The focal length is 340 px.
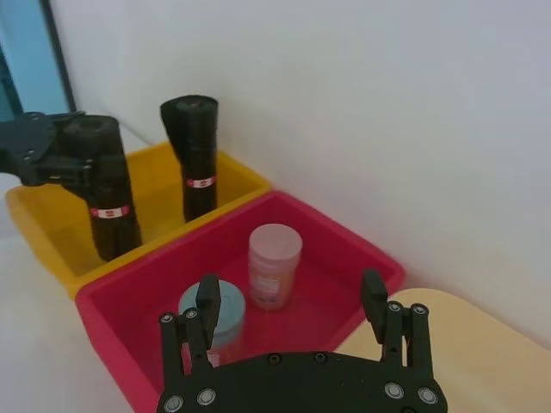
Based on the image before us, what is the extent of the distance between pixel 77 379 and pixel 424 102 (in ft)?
1.198

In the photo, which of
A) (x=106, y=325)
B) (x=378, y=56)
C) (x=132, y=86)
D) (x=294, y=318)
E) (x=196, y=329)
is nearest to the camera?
(x=196, y=329)

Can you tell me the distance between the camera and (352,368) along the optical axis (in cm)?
10.7

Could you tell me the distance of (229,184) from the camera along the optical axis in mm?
453

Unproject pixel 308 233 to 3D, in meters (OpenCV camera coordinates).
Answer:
(0.036, 0.030, 0.382)

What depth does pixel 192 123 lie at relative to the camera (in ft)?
1.117

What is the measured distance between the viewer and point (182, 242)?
0.322 meters

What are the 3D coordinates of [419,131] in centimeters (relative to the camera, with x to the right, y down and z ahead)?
(11.7, -6.2, 27.6)

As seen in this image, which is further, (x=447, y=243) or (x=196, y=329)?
(x=447, y=243)

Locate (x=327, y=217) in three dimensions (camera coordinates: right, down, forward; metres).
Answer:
(0.056, 0.012, 0.376)

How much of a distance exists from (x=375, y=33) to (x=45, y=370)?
15.54 inches

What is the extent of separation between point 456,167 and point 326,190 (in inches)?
5.28

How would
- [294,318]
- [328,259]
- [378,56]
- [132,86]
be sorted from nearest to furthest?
[378,56], [294,318], [328,259], [132,86]

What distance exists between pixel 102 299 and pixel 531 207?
33.8cm

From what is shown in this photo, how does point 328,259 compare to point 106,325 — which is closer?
point 106,325

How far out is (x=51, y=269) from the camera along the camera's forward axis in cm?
28.2

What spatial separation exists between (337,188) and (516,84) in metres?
0.177

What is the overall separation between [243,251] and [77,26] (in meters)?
0.569

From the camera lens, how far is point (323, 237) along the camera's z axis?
0.369 metres

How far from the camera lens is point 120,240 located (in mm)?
353

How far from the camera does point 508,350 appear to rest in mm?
265

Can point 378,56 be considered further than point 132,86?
No

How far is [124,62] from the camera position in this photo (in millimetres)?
562
